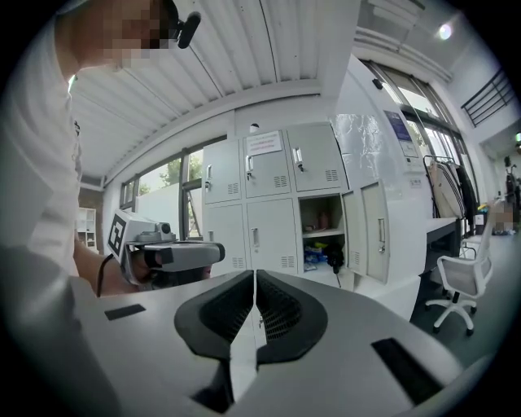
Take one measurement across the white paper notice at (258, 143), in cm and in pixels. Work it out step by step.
Actual size ≈ 22.6 cm
Edge pixels: (246, 146), (281, 140)
Size in pixels = √((281 − 246)² + (146 − 140)²) = 36 px
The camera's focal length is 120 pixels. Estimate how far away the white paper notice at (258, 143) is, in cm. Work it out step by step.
Distance = focal length × actual size ÷ size in pixels = 120 × 22.6 ÷ 36 = 75.3 cm
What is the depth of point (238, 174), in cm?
75.2
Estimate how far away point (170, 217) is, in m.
1.781
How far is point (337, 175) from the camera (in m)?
0.621
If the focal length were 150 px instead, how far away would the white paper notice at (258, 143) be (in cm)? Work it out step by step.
Distance = focal length × actual size ÷ size in pixels = 150 × 22.6 ÷ 36 = 94.2 cm
